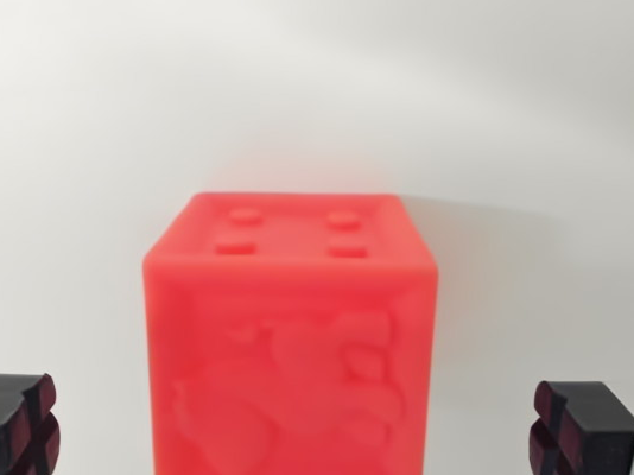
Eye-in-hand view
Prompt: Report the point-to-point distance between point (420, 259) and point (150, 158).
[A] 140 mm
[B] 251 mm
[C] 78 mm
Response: C

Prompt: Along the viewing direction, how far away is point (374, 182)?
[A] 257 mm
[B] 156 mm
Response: B

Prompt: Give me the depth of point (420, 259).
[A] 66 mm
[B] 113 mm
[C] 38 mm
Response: B

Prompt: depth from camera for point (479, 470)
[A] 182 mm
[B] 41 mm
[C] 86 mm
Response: A

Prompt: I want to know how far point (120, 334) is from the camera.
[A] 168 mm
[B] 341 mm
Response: A

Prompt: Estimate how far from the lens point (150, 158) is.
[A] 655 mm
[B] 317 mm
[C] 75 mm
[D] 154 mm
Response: D

